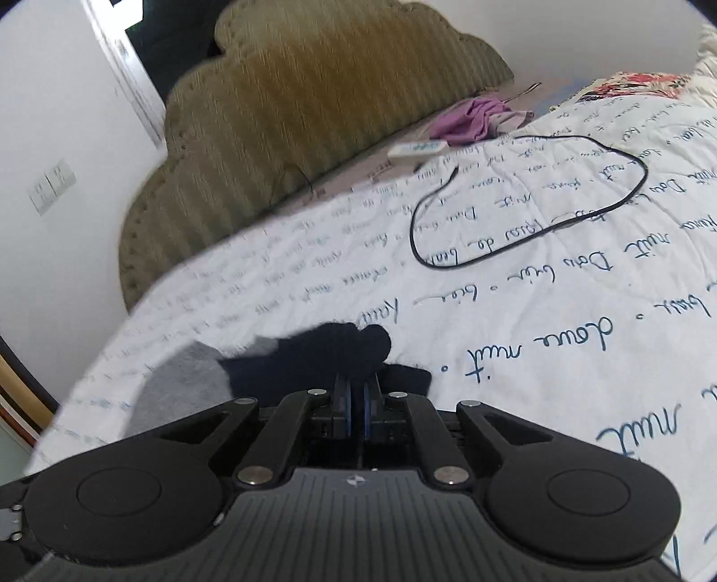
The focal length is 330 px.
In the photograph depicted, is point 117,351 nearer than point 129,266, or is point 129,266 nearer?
point 117,351

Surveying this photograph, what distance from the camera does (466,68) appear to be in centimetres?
128.1

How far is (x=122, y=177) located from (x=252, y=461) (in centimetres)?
110.5

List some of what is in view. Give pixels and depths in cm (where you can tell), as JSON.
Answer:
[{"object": "purple cloth", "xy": [470, 121], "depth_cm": 70.8}, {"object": "white remote", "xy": [416, 150], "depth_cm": 74.5}, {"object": "navy cuff", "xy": [332, 357]}, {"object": "black cable", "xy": [511, 246]}, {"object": "olive padded headboard", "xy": [313, 112], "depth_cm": 100.8}, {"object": "grey sock", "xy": [179, 385]}]

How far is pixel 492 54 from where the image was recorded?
4.427 ft

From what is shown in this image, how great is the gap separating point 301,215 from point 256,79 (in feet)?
2.214

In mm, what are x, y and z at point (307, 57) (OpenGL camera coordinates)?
(-167, 849, -935)

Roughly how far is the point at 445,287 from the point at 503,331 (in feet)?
0.239

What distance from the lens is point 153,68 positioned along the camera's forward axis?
2.584 feet

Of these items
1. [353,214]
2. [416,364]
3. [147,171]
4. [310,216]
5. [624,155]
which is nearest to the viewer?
[416,364]

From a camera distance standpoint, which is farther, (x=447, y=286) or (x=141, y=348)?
(x=141, y=348)

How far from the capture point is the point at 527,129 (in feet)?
1.491

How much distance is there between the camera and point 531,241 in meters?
0.243

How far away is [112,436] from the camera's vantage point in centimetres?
31.2

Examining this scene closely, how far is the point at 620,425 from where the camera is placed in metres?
0.109

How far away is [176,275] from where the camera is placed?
2.386 ft

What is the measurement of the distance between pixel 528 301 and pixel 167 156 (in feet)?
3.478

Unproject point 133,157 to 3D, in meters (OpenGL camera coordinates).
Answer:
(-0.695, 0.447, -0.810)
